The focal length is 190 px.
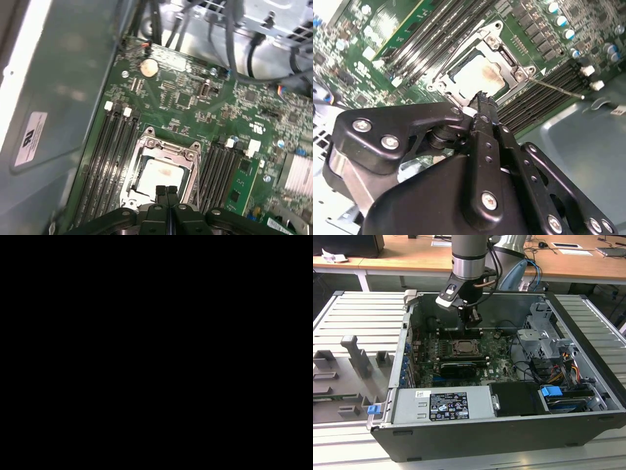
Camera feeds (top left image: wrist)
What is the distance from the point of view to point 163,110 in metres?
0.221

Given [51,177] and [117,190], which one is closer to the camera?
[51,177]

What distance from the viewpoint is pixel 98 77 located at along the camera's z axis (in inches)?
7.61

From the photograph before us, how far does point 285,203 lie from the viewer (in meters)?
0.228

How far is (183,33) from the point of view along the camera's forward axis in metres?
0.238

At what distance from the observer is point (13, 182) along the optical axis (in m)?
0.104

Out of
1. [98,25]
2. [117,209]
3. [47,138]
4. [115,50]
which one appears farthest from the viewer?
[115,50]

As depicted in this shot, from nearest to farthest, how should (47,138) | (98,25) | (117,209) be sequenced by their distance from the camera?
1. (117,209)
2. (47,138)
3. (98,25)

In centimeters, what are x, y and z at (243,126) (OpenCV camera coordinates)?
(10.3, 0.7, 22.6)

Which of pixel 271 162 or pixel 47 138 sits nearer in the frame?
pixel 47 138

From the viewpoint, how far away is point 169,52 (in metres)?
0.222

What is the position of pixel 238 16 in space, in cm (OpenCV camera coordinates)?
(6.5, -8.1, 15.0)

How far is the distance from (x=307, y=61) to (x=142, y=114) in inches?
8.78

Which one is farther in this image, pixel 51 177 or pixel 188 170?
pixel 188 170

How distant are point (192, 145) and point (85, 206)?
5.47 inches

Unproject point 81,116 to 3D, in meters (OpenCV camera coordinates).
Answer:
(-0.068, -0.003, 0.178)

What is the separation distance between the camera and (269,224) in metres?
0.194

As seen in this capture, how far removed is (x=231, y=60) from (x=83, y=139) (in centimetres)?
17.0

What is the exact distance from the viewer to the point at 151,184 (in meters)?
0.212

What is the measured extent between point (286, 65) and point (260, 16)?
0.438 ft

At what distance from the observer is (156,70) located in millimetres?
215

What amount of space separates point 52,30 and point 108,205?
0.186 metres

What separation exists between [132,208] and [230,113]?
15.4 cm
